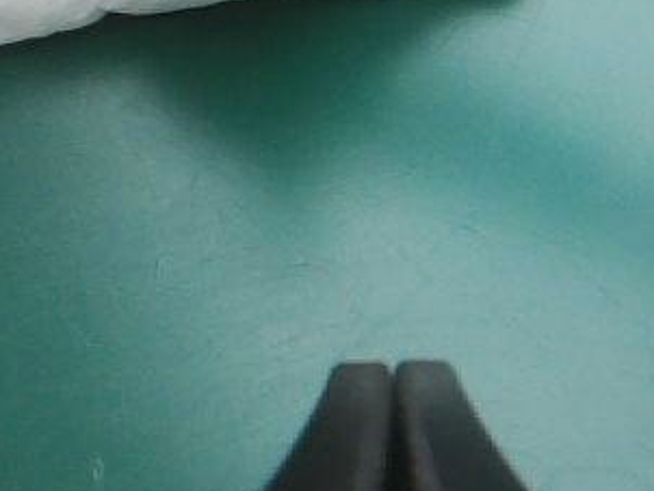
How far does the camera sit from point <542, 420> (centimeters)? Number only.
36.6
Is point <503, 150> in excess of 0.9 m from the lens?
Nope
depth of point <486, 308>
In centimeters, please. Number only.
37.7
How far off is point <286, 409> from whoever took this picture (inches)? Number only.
14.4
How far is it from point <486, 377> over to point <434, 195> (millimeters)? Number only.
68
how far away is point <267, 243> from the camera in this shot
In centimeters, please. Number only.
38.1
